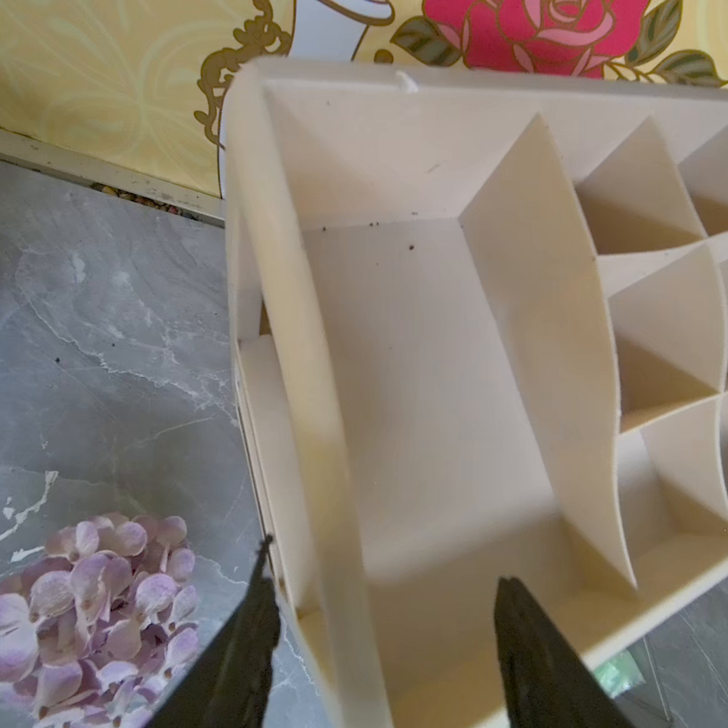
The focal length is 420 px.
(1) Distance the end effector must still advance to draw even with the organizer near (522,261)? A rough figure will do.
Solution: 8 cm
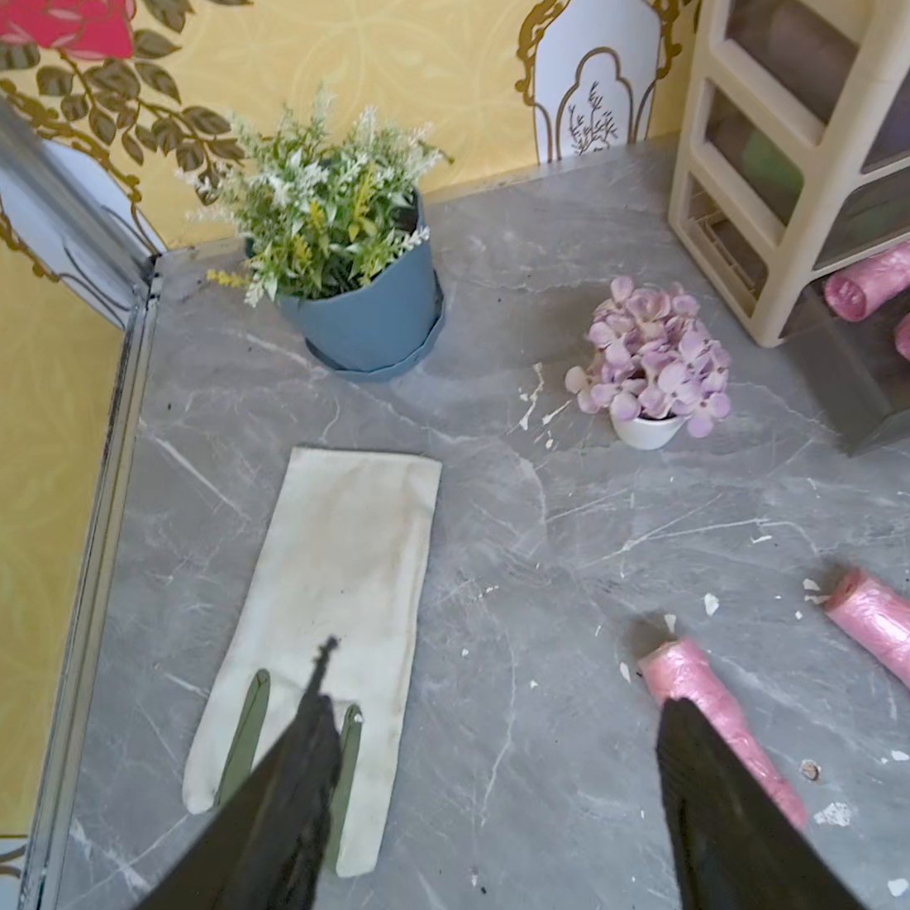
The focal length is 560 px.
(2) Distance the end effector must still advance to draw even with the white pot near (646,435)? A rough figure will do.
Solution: 29 cm
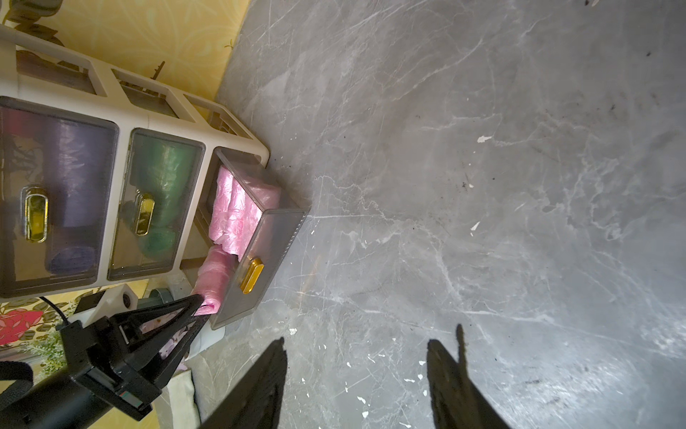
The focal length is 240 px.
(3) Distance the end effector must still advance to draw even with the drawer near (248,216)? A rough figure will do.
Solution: 21 cm
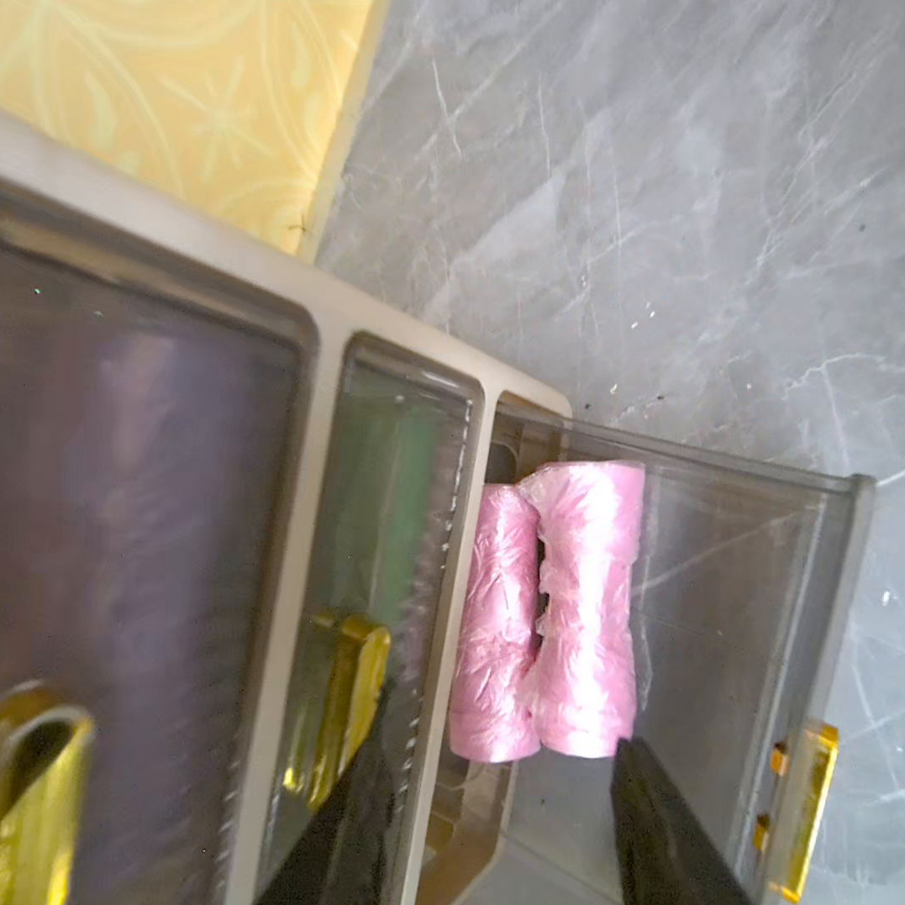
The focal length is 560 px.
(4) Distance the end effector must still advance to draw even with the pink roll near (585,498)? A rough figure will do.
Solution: 11 cm
